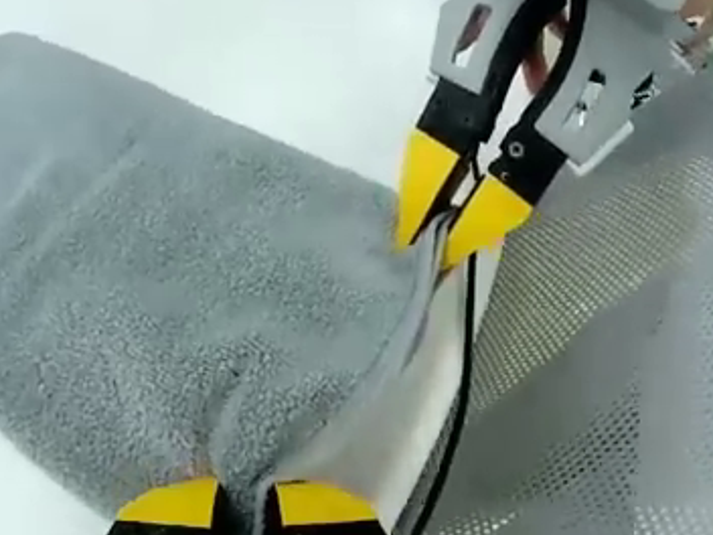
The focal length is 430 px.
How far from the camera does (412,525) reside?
5.97 inches

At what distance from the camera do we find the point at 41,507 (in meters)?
0.111

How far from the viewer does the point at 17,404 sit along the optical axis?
0.108 metres

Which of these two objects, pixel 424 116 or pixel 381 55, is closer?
pixel 424 116

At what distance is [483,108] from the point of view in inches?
5.86

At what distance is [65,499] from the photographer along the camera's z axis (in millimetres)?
116

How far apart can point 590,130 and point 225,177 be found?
155 millimetres

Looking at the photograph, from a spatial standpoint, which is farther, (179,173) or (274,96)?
(274,96)

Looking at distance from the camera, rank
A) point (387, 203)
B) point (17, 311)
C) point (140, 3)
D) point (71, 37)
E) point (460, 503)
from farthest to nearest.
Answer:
1. point (140, 3)
2. point (71, 37)
3. point (387, 203)
4. point (460, 503)
5. point (17, 311)

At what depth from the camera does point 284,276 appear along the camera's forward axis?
159mm

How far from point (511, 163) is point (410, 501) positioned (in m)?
0.136

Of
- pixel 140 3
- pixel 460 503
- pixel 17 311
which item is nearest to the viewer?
pixel 17 311

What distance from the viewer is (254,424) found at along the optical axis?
4.55 inches

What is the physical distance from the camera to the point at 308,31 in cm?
31.4

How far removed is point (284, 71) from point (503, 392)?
24.0cm

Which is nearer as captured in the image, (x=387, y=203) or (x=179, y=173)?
(x=179, y=173)

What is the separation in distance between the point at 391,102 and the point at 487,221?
0.536 ft

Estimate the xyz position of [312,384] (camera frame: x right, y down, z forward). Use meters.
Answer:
(-0.013, 0.036, 0.128)

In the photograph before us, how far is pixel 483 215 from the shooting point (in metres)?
0.154

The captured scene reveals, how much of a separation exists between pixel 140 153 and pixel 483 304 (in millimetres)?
187

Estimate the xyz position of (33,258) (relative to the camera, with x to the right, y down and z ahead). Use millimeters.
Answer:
(-127, -5, 136)

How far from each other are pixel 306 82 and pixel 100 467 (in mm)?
257

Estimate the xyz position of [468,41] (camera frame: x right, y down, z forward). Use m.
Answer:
(0.047, -0.086, 0.147)
